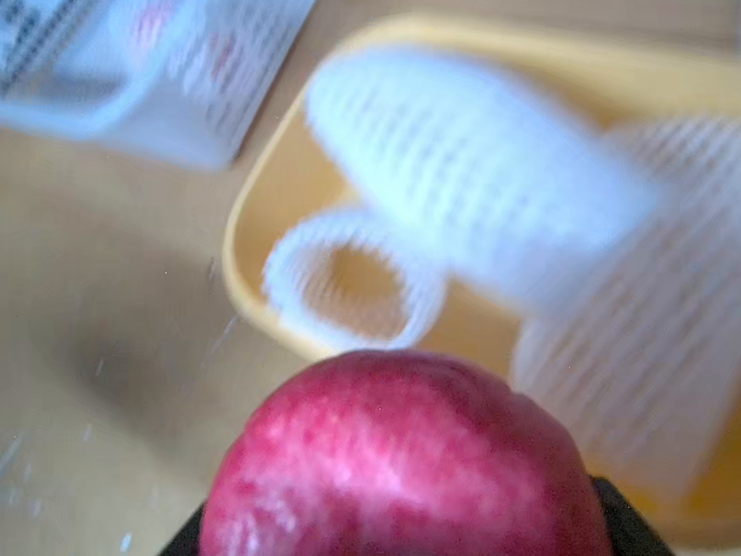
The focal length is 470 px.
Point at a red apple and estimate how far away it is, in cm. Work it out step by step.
Location: (405, 531)
Edges: (205, 508), (599, 508)
Size in pixels = 599 − 205 = 394 px
Physical size ≈ 5.9 cm
Distance from the camera = focal length × physical size / size in pixels = 470 × 5.9 / 394 = 7.0 cm
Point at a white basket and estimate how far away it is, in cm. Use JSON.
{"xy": [46, 42], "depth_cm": 46.7}
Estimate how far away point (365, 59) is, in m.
0.177
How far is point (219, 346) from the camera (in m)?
0.284
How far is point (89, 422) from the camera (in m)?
0.295
